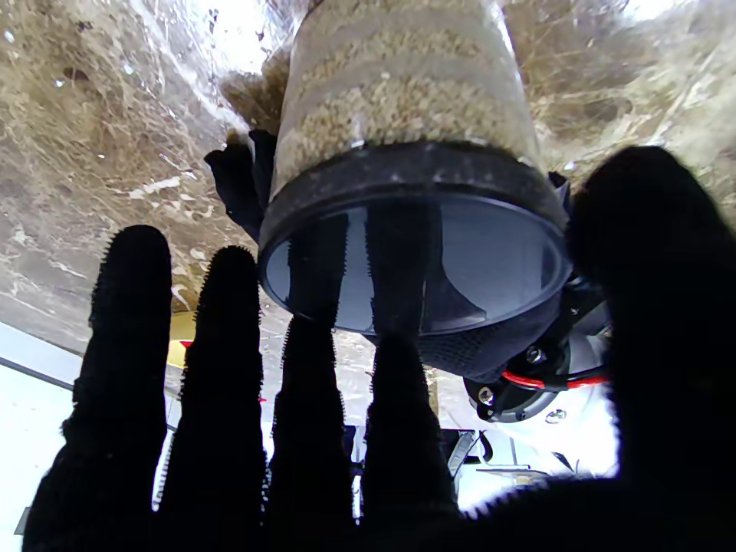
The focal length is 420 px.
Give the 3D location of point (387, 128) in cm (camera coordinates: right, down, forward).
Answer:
(0.4, -3.6, 10.4)

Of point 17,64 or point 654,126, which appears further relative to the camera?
point 654,126

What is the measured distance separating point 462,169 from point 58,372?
27.10 inches

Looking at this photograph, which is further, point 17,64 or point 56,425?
point 56,425

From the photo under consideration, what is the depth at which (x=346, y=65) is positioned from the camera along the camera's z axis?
0.385 feet

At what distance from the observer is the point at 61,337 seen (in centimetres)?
45.9

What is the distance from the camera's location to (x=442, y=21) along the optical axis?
121 mm

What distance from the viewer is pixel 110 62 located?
0.160m

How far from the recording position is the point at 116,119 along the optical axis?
7.29 inches

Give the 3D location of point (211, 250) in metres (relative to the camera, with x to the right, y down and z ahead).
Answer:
(-0.112, -0.018, 0.286)

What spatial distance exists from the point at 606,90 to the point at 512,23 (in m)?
0.054

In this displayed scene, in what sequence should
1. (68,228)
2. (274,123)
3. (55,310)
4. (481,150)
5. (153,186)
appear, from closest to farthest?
(481,150)
(274,123)
(153,186)
(68,228)
(55,310)

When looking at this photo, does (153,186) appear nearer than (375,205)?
No

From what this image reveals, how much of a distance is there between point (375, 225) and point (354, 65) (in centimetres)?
5.0

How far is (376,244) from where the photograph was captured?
106 mm

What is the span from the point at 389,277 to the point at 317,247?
0.024 meters

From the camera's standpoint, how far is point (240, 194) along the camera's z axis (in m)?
0.200

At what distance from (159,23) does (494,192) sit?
0.141 metres

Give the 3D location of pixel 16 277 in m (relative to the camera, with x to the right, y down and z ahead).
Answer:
(-0.311, 0.002, 0.328)

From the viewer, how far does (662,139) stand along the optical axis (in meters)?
0.209

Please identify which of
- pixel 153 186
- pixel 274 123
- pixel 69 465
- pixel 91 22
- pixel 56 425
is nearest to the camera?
pixel 69 465

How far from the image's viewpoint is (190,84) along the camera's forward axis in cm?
17.2

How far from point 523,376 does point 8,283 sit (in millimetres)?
426
